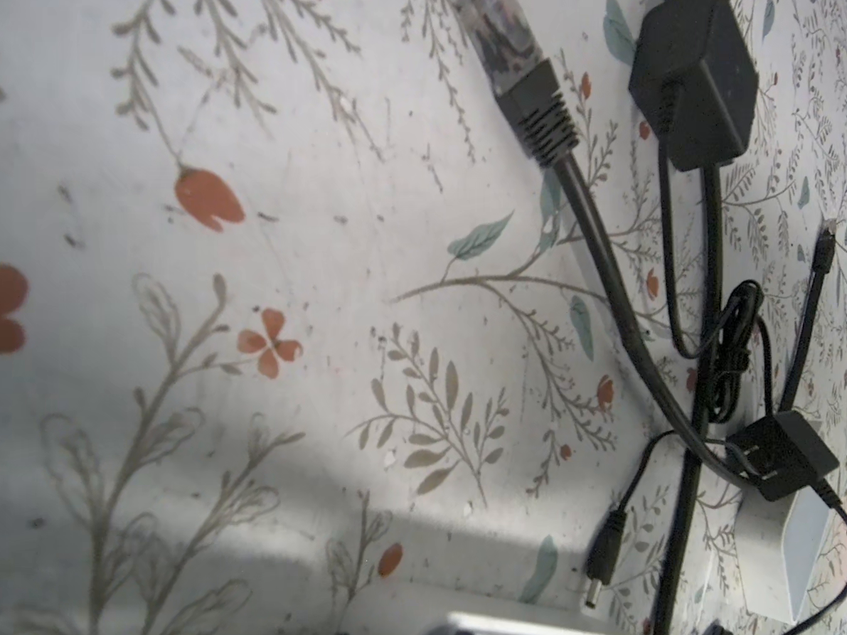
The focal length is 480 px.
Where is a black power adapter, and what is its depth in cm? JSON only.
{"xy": [692, 84], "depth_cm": 16.6}
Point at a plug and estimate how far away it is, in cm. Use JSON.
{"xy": [791, 461], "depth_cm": 23.3}
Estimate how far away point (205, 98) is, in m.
0.085
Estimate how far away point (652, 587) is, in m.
0.207
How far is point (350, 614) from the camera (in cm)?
10.6
